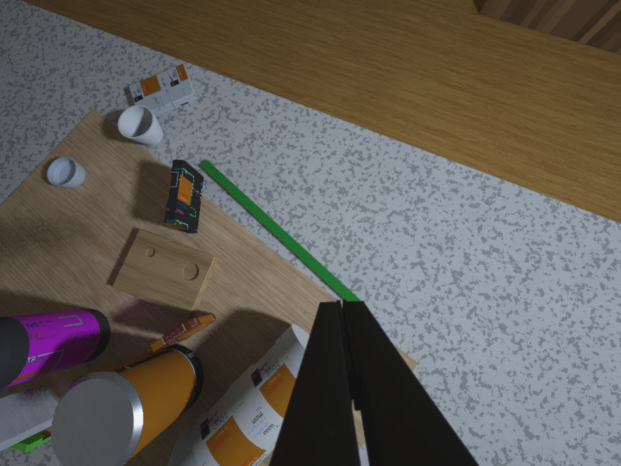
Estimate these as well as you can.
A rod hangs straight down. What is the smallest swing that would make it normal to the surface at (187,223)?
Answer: Approximately 90 deg.
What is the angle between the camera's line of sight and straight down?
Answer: Approximately 12 deg.
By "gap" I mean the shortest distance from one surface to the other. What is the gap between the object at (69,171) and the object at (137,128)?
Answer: Approximately 8 centimeters.
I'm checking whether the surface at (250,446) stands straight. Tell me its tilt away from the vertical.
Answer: Approximately 67 deg.
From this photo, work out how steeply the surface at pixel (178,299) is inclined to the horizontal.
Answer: Approximately 0 deg.
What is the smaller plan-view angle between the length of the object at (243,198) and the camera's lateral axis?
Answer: Approximately 43 deg.
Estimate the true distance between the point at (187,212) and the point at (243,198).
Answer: Approximately 7 centimeters.
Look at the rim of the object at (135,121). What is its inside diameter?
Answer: Approximately 4 centimeters.
